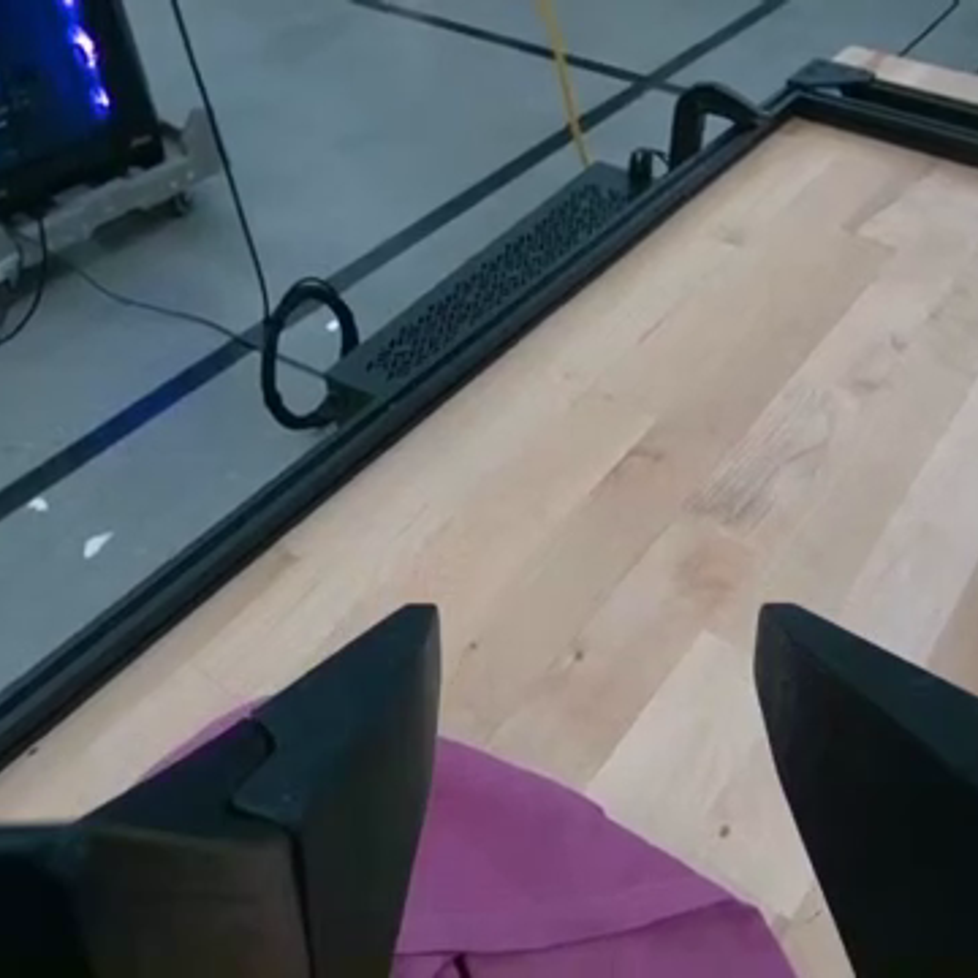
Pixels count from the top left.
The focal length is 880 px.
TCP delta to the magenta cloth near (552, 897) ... left 0.1 centimeters / down 19.0 centimeters / forward 15.3 centimeters
